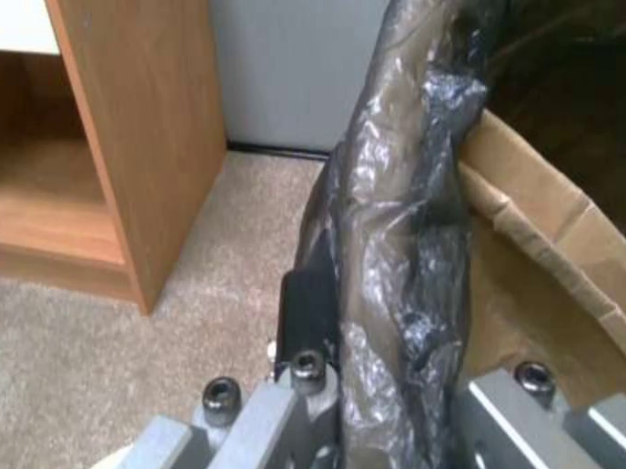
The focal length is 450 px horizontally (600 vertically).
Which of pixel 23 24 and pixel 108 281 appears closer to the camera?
pixel 23 24

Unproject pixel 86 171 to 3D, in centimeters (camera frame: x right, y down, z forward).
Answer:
(-30.1, -6.3, 59.1)

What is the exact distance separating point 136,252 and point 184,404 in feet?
0.47

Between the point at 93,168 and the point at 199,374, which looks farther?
the point at 93,168

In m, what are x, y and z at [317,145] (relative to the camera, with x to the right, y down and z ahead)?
(0.006, -0.098, 0.660)

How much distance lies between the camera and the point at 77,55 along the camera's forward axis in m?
0.37

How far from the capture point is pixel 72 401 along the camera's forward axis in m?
0.46

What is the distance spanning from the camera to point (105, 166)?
1.415 ft

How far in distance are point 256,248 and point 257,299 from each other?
0.07 metres

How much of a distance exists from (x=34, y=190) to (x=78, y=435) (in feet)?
0.87

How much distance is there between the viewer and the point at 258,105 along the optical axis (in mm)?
648

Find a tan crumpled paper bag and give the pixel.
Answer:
(573,276)

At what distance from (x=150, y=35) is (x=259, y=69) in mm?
175

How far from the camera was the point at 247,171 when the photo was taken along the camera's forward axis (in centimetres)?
68.1

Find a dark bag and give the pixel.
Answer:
(401, 221)

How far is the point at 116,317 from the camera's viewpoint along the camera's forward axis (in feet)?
1.73

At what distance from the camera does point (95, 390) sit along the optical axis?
46.9 centimetres

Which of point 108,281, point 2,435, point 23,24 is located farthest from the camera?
point 108,281

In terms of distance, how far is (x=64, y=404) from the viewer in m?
0.46
